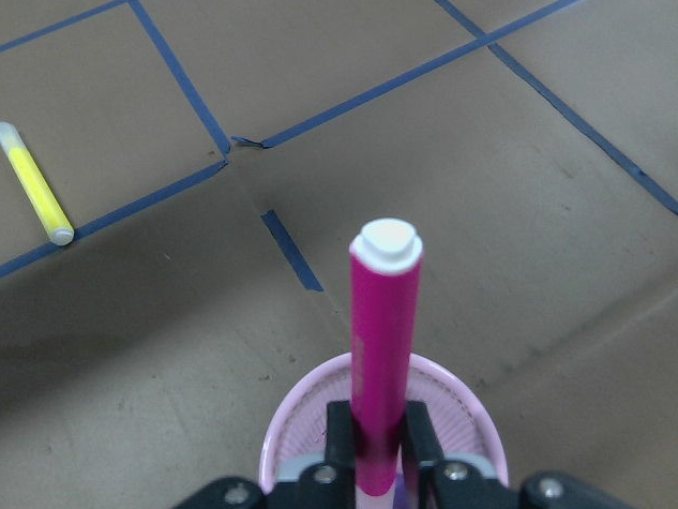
**How far away does the pink pen seen at <382, 352> sit from the point where this was shot?**
About 116 millimetres

**From point <250, 367>, how far is the pink pen seen at <382, 352>?**
About 203 millimetres

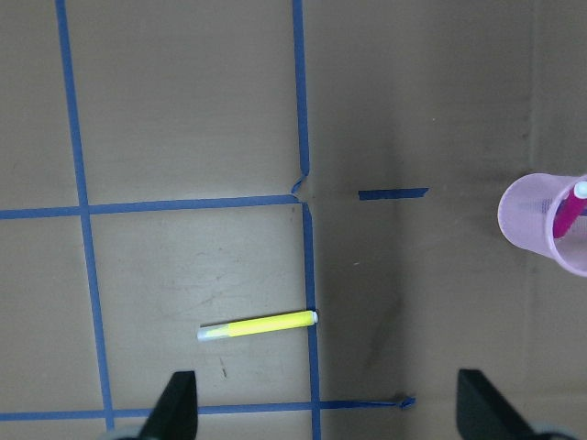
**How far away does point <449, 54> sit from the point where this was shot?**
About 433 millimetres

**From the cup seen at <537, 229>, how far is point <178, 187>?**
About 352 millimetres

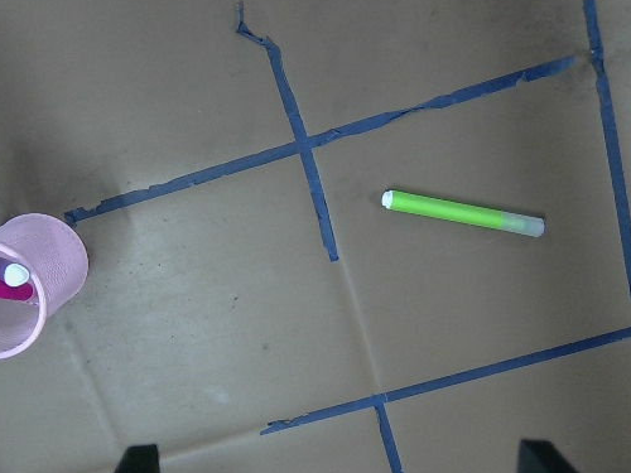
**How far away does the purple pen seen at <13, 271> sit from the point where this was shot?**
About 377 millimetres

**From point <165, 146>, how far is the purple pen seen at <13, 271>?**
About 155 millimetres

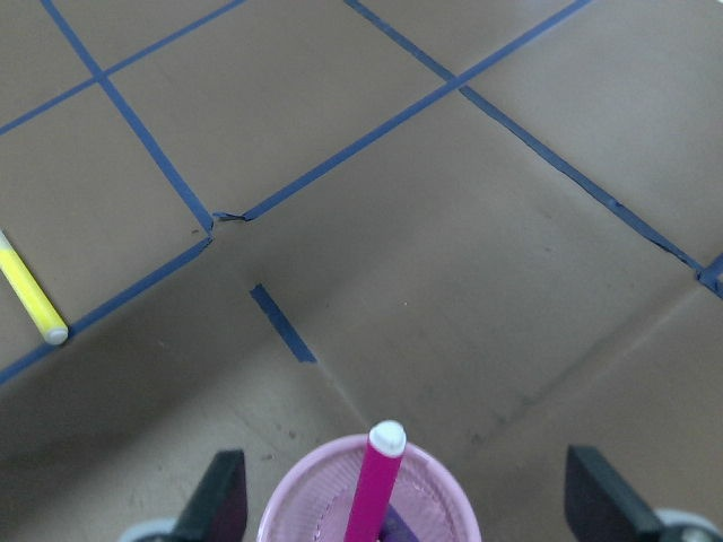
**How far away does point <637, 311> sit from the point where this was shot?**
About 339 millimetres

**From the pink pen seen at <379, 480>, how far is the cup seen at <305, 497>?**
About 42 millimetres

